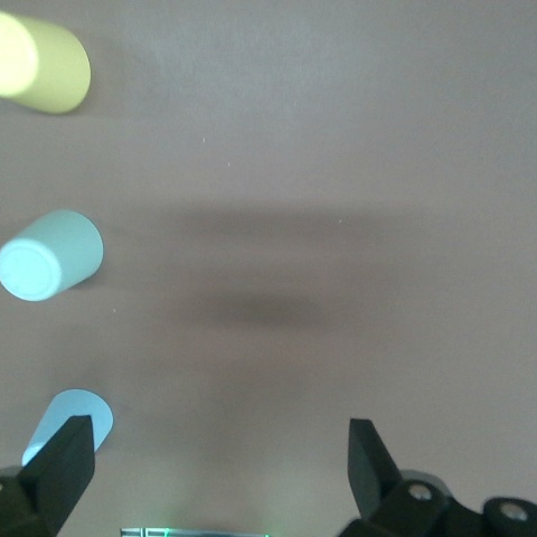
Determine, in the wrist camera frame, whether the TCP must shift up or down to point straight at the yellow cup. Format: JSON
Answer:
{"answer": "up"}
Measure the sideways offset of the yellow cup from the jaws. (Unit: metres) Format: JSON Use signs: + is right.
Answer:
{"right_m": -0.156}
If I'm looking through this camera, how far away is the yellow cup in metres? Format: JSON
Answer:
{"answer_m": 0.316}
